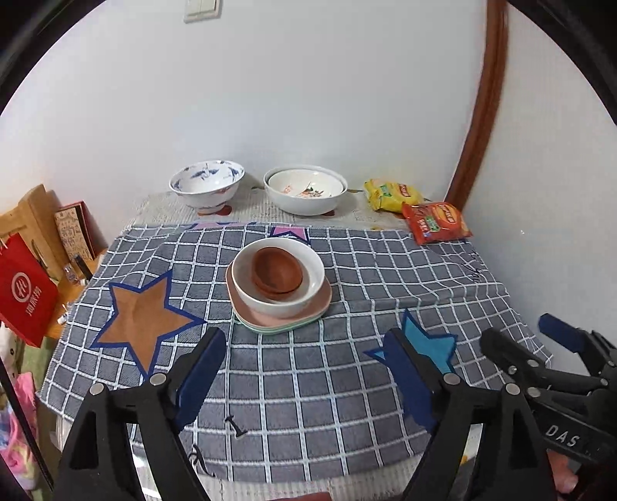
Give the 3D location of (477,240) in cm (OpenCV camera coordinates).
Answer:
(57.6, -9.3, 63.0)

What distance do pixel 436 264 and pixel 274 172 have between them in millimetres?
441

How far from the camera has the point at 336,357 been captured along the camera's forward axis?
304 millimetres

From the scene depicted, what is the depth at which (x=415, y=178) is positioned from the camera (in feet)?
2.183

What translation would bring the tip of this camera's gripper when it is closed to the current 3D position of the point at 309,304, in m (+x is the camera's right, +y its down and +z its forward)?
(0.007, 0.012, 0.174)

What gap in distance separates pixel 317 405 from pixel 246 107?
24.49 inches

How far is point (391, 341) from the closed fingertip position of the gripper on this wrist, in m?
0.049

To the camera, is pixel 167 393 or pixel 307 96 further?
pixel 307 96

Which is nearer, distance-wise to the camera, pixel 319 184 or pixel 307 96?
pixel 307 96

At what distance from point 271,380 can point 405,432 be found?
0.188m

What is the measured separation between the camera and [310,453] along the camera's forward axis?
20.9 cm

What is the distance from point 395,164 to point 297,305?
0.571 m

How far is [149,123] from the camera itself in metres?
0.438

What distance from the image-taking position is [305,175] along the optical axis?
0.596 m

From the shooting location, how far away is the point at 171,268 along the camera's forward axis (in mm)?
375

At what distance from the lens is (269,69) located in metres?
0.412

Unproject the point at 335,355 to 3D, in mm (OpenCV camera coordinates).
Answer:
(43, 118, 305)

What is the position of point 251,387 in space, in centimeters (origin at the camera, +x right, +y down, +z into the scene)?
(-6.5, 14.6, 26.1)

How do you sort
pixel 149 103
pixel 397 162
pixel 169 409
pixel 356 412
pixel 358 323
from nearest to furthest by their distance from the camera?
1. pixel 169 409
2. pixel 356 412
3. pixel 358 323
4. pixel 149 103
5. pixel 397 162

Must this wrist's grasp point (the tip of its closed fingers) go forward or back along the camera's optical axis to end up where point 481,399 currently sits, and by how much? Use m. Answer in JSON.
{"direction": "back", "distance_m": 0.074}

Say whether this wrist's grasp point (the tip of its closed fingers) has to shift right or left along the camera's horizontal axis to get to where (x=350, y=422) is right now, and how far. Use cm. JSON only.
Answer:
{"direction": "right", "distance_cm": 5.6}

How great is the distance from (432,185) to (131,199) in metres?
0.977

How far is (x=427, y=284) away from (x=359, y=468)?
0.348 meters

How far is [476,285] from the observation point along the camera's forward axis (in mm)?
398

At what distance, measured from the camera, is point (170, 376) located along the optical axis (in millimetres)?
72

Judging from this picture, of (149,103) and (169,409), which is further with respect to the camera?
(149,103)

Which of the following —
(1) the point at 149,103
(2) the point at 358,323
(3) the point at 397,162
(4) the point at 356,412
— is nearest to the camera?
(4) the point at 356,412
